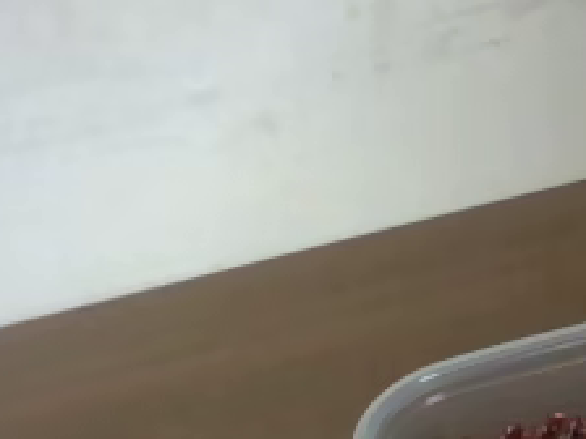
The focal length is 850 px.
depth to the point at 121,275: 66.8 cm
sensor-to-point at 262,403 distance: 47.6 cm
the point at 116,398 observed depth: 53.3 cm
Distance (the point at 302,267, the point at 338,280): 4.4 cm
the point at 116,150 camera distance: 63.4 cm
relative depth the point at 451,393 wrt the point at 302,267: -30.6 cm
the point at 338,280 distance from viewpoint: 58.2 cm
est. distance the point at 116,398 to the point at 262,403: 10.4 cm
